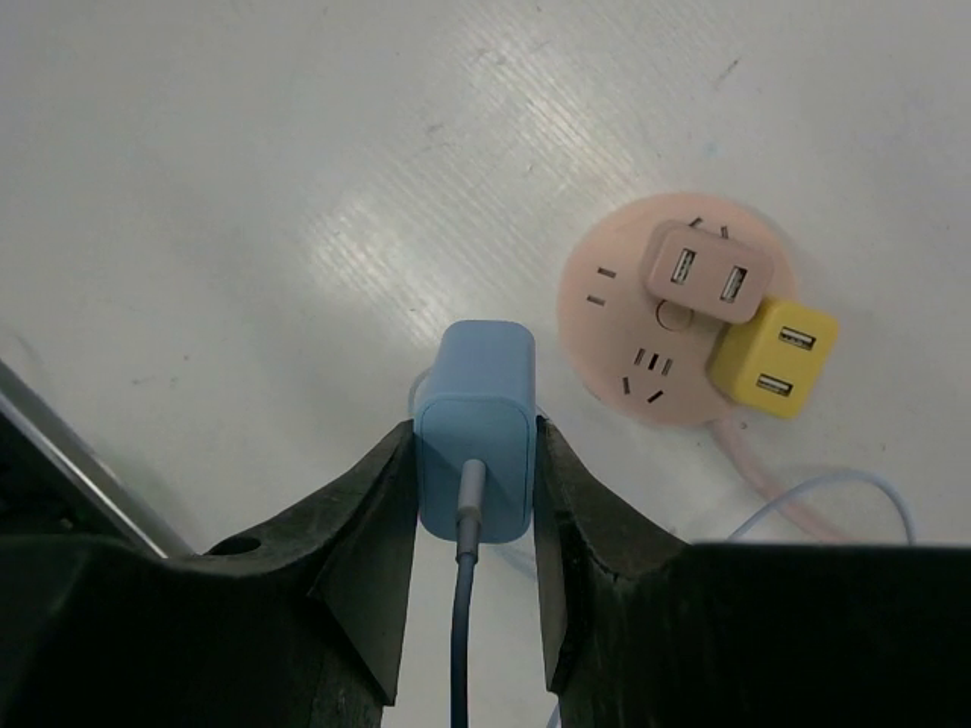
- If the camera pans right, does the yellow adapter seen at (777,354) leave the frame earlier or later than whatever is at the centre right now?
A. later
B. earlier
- A. later
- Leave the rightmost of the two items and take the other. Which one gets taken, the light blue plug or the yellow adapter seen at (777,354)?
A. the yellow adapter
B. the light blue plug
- B. the light blue plug
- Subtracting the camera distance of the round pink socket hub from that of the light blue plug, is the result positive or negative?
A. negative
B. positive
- A. negative
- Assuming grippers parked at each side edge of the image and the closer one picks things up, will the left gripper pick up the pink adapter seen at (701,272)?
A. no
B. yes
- A. no
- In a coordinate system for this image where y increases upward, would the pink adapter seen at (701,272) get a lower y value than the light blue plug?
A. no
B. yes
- A. no
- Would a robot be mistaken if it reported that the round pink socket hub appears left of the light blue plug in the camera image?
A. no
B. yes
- B. yes
